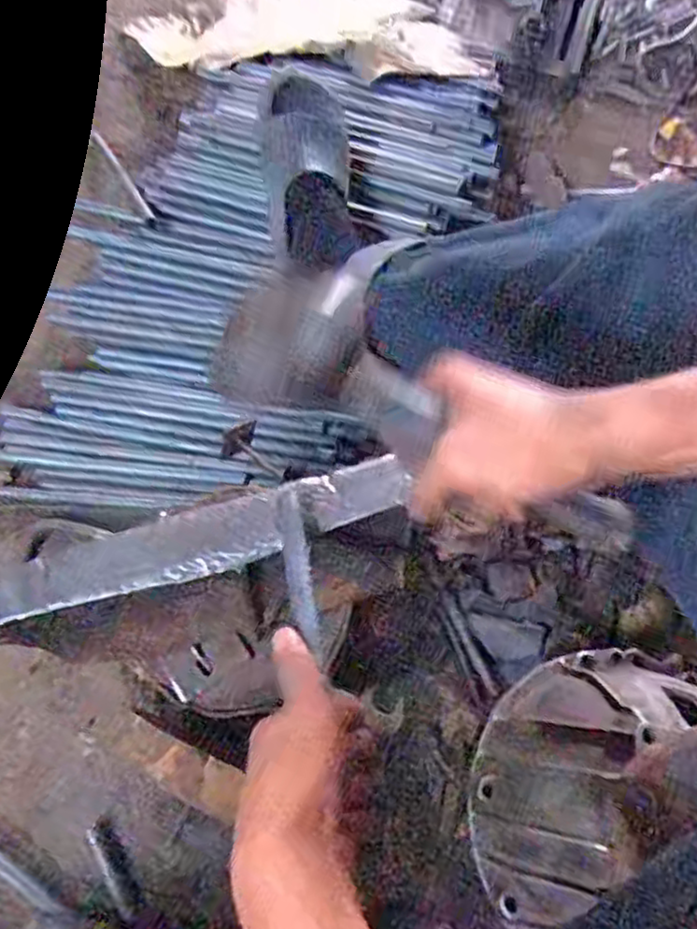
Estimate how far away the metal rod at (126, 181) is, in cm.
97.3
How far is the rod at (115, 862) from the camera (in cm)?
64.9
